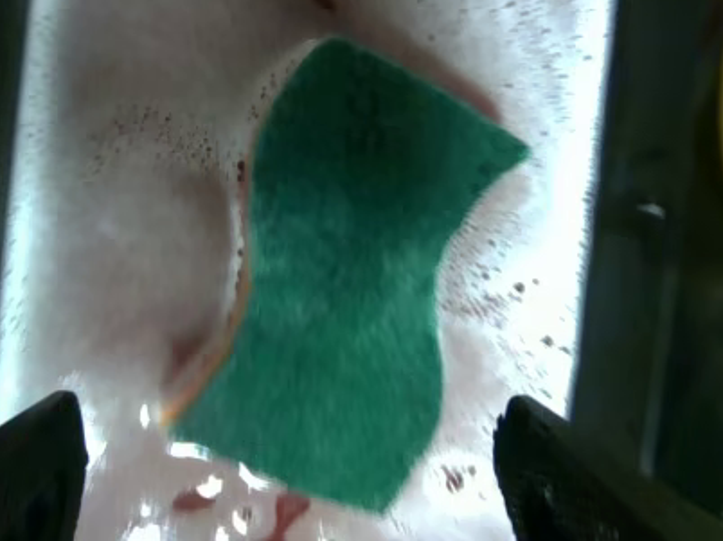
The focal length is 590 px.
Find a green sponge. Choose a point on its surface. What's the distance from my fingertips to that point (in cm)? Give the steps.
Where the fingertips would meet: pixel (286, 425), depth: about 9.5 cm
Green sponge: pixel (378, 155), depth: about 15.7 cm
Forward = object depth - fingertip depth = 15.7 - 9.5 = 6.2 cm
Right of the fingertips: about 2.4 cm
Down from the fingertips: about -5.1 cm
Straight-line distance = sqrt(forward^2 + right^2 + down^2) = sqrt(6.2^2 + 2.4^2 + (-5.1)^2) = 8.4 cm
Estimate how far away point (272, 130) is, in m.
0.155
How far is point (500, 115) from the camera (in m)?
0.185
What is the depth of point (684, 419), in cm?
20.7
